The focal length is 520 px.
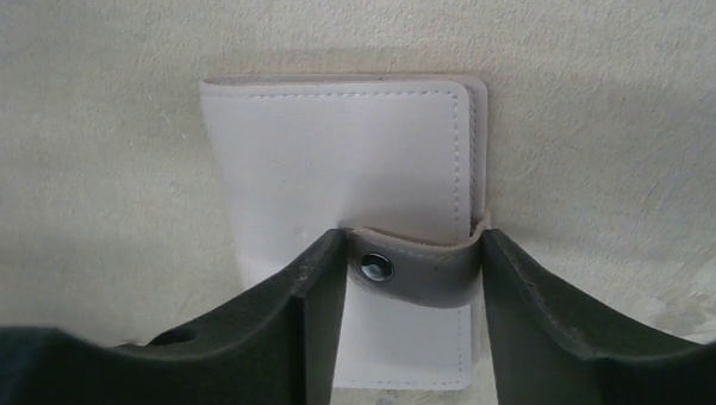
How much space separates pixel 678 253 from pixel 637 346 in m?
0.103

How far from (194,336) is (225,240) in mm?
107

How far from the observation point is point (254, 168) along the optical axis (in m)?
0.156

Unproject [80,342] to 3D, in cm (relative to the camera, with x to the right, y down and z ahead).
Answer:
(-2.1, 1.0, 4.2)

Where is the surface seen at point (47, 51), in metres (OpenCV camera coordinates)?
(-0.092, -0.045, 0.163)

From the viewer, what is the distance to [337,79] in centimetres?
14.4

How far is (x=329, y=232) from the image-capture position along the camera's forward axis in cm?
14.2

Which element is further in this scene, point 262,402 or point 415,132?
point 415,132

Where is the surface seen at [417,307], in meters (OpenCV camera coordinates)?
(0.019, 0.034, 0.166)

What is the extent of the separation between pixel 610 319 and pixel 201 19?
12.8cm

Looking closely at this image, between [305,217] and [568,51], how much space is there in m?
0.089

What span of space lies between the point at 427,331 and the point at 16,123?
149 mm

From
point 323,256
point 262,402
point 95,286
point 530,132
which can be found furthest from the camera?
point 95,286

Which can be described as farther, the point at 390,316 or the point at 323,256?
the point at 390,316

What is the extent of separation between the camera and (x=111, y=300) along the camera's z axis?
209 mm

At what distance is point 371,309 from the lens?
0.170 metres

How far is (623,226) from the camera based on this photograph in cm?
14.9

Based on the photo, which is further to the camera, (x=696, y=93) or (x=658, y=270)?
(x=658, y=270)

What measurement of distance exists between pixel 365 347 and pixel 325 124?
7.9 cm

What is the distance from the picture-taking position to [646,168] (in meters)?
0.138

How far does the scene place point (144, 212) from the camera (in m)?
0.185

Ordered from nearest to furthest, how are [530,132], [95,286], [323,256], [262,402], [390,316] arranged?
[262,402], [323,256], [530,132], [390,316], [95,286]

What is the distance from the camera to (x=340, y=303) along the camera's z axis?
0.138m
